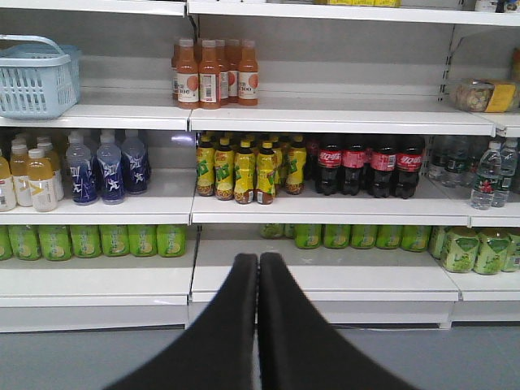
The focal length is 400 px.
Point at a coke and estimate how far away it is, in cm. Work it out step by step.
Pixel: (409, 160)
Edges: (395, 163), (419, 168)
Apparent size = √((419 − 395)² + (168 − 163)²) = 25 px
Physical size ≈ 7.3 cm
Depth = focal length × physical size ÷ apparent size = 400 × 7.3 ÷ 25 = 116.8 cm
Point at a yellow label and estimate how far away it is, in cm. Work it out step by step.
Pixel: (500, 99)
Edges: (499, 111), (501, 81)
Apparent size = √((501 − 499)² + (111 − 81)²) = 30 px
Physical size ≈ 8.3 cm
Depth = focal length × physical size ÷ apparent size = 400 × 8.3 ÷ 30 = 110.7 cm
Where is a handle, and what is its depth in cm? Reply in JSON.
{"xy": [35, 38], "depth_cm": 97.9}
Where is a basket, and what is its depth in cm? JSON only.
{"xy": [38, 73], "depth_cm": 100.8}
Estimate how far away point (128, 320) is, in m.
1.337
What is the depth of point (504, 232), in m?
1.222
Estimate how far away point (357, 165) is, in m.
1.166
